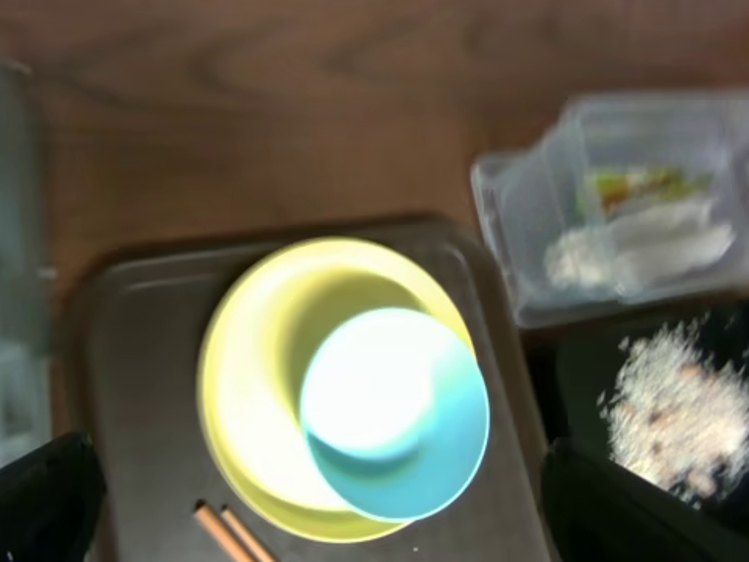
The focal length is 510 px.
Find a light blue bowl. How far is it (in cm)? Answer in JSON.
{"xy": [392, 391], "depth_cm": 34.3}
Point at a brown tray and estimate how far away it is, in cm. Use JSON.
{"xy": [142, 305], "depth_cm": 30.8}
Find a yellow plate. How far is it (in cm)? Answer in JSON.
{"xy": [326, 280], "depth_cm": 34.5}
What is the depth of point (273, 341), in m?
0.327
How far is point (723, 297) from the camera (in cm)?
46.5
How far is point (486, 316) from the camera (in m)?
0.380
